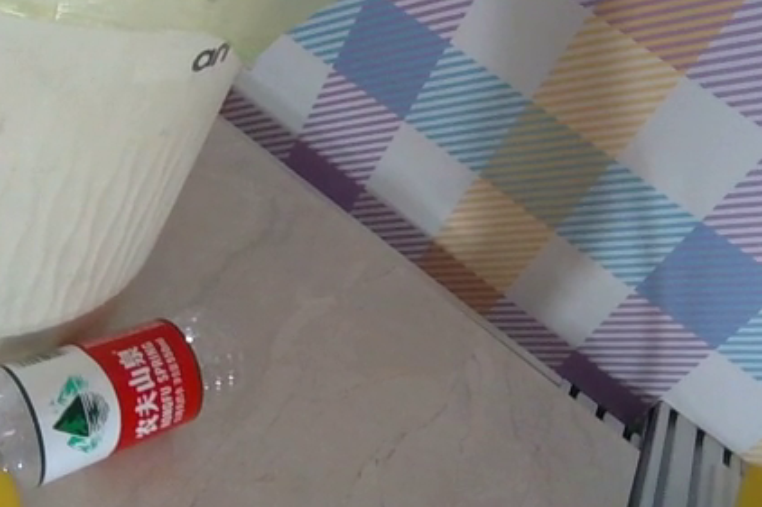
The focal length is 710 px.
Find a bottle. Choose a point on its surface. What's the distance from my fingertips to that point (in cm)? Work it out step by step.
Where the fingertips would meet: at (376, 506), depth ≈ 9.3 cm
Bottle: at (53, 412), depth ≈ 33.4 cm
Ahead = object depth − fingertip depth = 33.4 − 9.3 = 24.1 cm
Right of the fingertips ≈ -15.1 cm
Down from the fingertips ≈ 4.7 cm
Distance = √(ahead² + right² + down²) = √(24.1² + (-15.1)² + 4.7²) = 28.8 cm
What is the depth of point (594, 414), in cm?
64.1
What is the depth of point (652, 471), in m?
0.592
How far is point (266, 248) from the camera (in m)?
0.576
